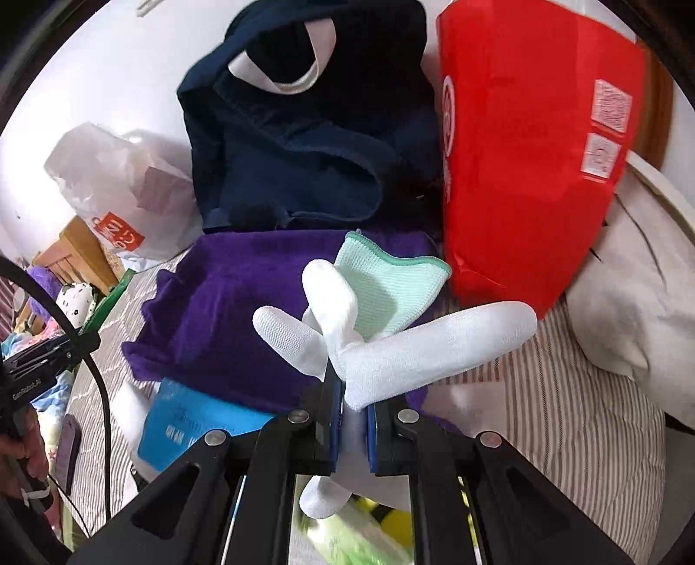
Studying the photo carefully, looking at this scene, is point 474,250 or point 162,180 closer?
point 474,250

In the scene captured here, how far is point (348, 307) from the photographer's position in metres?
0.116

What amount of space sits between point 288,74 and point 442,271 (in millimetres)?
226

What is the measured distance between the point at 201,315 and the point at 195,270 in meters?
0.081

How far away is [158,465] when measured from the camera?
14.3 cm

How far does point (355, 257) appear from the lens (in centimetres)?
14.3

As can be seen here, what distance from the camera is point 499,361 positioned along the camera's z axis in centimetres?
21.8

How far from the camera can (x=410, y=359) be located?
84mm

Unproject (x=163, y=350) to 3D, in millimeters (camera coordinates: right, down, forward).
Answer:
(-239, 68, 272)

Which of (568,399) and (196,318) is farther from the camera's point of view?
(196,318)

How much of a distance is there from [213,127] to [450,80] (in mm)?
340

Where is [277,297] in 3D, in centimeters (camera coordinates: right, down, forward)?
(-8.7, 0.1, 30.2)

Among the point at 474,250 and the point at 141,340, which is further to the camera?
the point at 141,340

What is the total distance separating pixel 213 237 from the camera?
0.350m

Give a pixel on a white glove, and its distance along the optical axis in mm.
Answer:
(417, 352), 85 mm

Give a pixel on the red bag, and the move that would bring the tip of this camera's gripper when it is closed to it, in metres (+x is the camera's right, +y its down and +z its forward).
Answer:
[521,152], offset (0.101, -0.123, -0.008)

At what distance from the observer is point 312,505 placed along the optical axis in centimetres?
8.4

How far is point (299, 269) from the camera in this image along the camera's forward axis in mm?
320

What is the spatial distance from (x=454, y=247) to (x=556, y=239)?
0.088m
